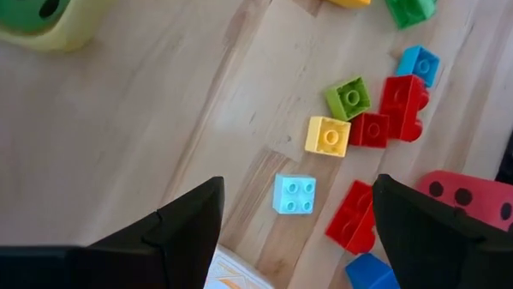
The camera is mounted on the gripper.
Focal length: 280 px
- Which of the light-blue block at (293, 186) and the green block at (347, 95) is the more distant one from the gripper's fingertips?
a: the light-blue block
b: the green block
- b
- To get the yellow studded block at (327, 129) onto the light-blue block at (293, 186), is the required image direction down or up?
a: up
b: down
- b
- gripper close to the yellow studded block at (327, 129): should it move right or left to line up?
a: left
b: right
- b
